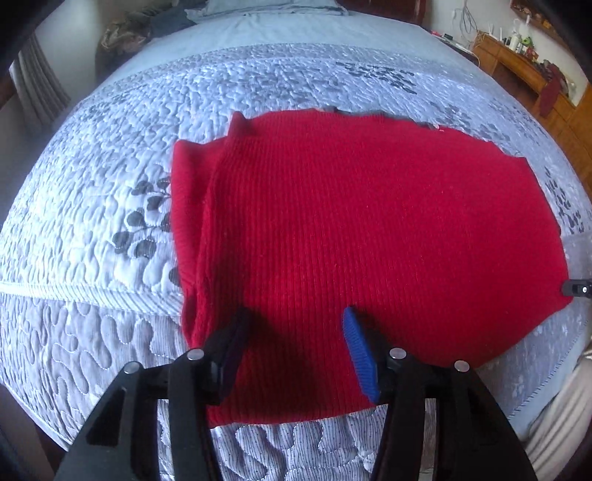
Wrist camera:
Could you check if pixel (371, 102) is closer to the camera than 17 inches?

yes

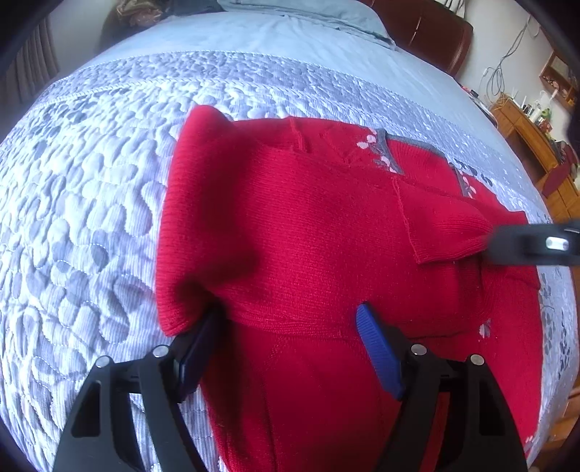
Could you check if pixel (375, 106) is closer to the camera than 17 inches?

yes

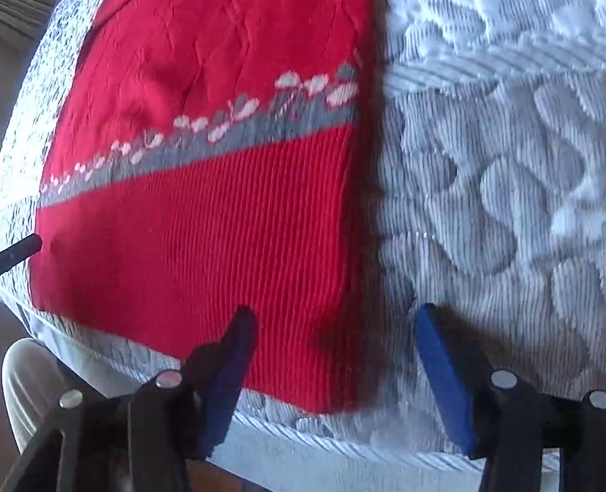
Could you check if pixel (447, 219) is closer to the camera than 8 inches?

yes

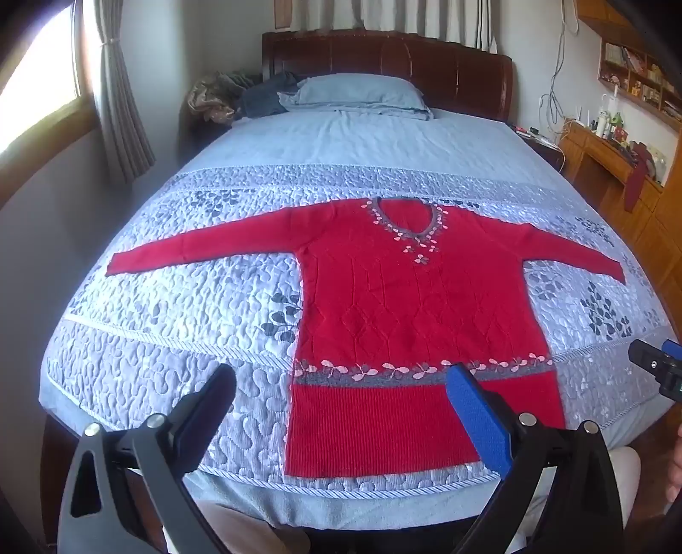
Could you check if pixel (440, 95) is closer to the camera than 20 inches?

no

